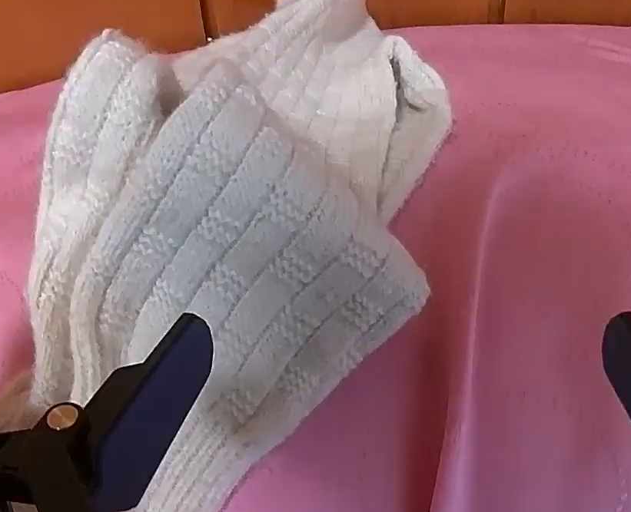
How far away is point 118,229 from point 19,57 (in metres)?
0.590

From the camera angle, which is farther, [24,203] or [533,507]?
[24,203]

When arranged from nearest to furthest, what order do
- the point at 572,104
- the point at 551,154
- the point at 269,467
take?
1. the point at 269,467
2. the point at 551,154
3. the point at 572,104

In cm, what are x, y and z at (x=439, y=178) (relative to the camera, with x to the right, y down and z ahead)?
(8.1, -5.1, 30.2)

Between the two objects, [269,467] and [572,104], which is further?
[572,104]

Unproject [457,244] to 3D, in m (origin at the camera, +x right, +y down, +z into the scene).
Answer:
(0.080, -0.006, 0.260)

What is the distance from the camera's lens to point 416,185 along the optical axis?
0.297 meters

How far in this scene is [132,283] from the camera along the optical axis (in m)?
0.176

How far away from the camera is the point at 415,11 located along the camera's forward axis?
1.788 ft

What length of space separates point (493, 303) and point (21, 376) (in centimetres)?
26.7

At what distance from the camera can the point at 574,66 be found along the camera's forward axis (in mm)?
435

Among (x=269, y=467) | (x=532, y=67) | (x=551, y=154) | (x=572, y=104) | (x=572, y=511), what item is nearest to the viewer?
(x=572, y=511)

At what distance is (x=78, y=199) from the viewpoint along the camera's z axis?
0.172 metres

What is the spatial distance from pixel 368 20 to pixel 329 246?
37.3 centimetres

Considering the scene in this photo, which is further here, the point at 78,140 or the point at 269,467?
the point at 269,467

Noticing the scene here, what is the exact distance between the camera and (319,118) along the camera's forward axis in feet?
1.124

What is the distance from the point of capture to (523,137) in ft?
1.065

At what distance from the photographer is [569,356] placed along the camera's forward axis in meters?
0.195

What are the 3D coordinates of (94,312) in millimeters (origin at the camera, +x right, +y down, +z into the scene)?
(-89, 25, 176)

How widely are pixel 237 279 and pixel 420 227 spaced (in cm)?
13.4

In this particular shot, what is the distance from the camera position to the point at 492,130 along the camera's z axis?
0.335 m

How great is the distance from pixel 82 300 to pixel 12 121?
0.458 meters

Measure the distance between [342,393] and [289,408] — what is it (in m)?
0.031
